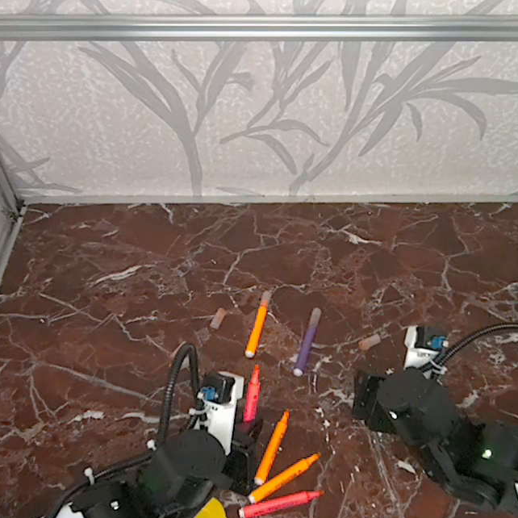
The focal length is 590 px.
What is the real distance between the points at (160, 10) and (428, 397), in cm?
73.4
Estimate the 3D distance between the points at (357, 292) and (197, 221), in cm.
36.0
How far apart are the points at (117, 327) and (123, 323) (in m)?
0.015
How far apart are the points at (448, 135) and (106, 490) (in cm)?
90.0
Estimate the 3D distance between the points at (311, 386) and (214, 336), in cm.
19.2
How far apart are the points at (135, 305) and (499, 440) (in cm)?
67.9
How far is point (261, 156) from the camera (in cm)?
120.0
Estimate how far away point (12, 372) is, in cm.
98.9
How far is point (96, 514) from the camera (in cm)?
58.8
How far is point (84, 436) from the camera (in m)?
0.919
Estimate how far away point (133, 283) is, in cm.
110.7
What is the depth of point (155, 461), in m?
0.599
